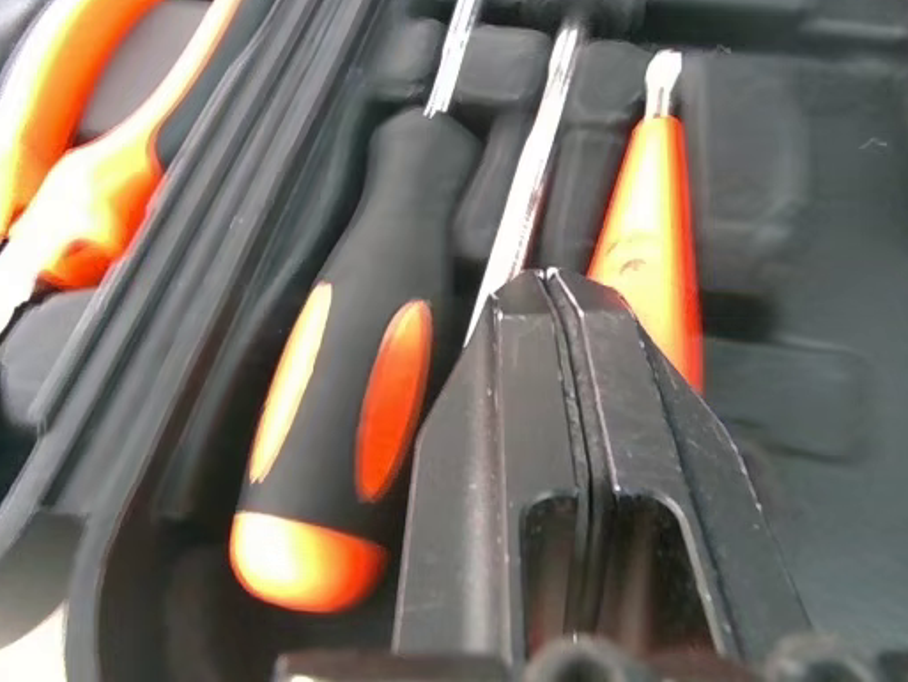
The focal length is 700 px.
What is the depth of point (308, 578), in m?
0.09
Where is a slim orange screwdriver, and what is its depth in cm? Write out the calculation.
Position in the image: (646, 248)
Edges: (602, 226), (692, 219)
Span in the image = sqrt((692 - 602)**2 + (226 - 219)**2) = 90 px
Real span ~ 1.4 cm
Depth = focal length * real span / span in the image = 700 * 1.4 / 90 = 10.9 cm
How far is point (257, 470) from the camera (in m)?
0.10
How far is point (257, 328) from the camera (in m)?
0.11
